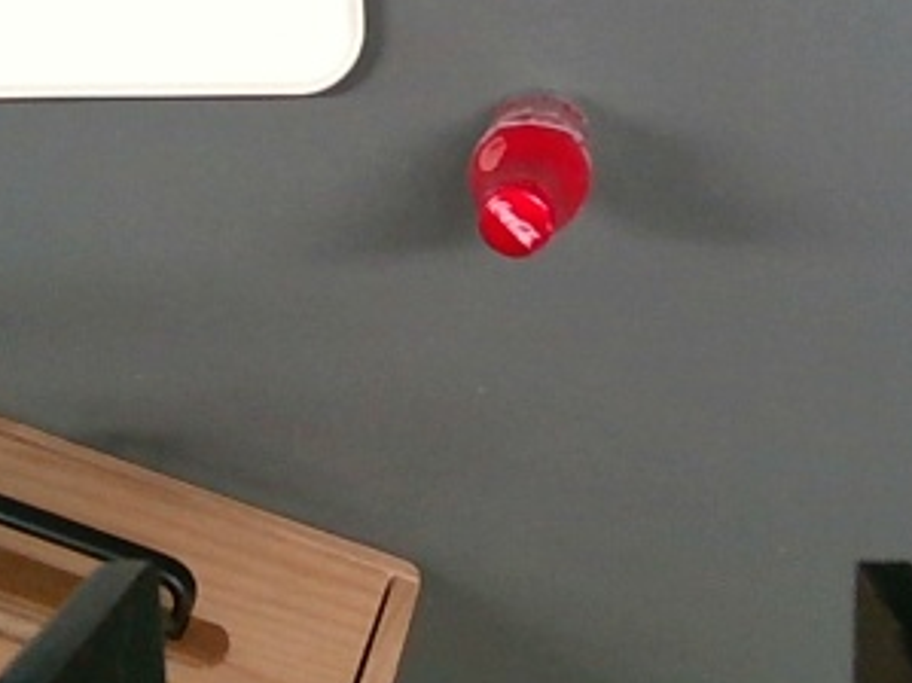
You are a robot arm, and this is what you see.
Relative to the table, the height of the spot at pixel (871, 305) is 0.000 metres.
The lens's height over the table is 0.599 metres.
